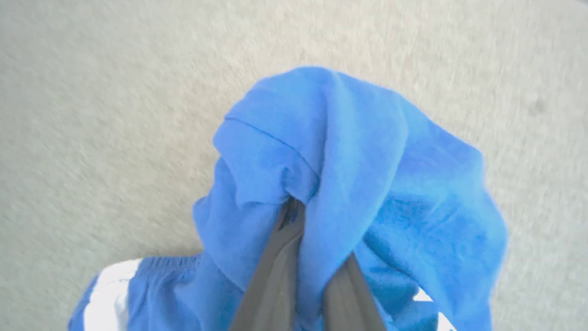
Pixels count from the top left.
(1) What's the camera depth reading for point (34,295) in inches? No need to be exact. Reply in plain English.
Solution: Point (34,295) has a depth from the camera of 6 inches.
(2) Give me the range from the camera to point (269,43). Report lengths in inches. No need to be exact. Reply in plain English.
Solution: The image puts point (269,43) at a depth of 7 inches.
(3) please estimate depth for point (151,84)
Report lengths in inches. No need to be exact. Reply in plain English.
Solution: In this image, the depth of point (151,84) is roughly 7 inches.
(4) Camera-to-point (105,134) range in inches? No need to be exact. Reply in plain English.
Solution: Point (105,134) lies at roughly 7 inches from the camera.
(5) what is distance between point (205,110) and point (262,57)
Report lengths in inches. No need to be exact. Reply in plain English.
Solution: The segment joining point (205,110) and point (262,57) has a length of 2 inches.
